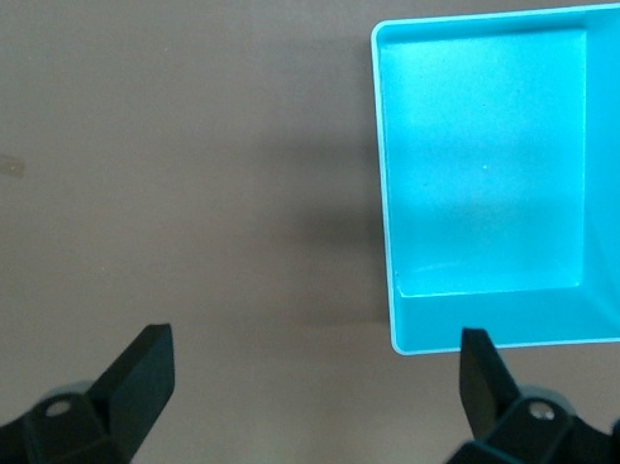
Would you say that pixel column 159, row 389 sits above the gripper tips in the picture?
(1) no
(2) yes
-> 1
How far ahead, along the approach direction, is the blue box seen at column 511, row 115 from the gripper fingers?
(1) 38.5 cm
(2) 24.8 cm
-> 1
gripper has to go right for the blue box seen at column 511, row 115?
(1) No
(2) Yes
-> 2
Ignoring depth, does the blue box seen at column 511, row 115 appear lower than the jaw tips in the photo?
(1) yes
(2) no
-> 2
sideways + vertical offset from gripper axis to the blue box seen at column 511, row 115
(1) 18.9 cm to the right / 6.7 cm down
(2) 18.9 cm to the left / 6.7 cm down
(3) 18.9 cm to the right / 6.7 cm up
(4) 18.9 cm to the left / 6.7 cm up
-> 3
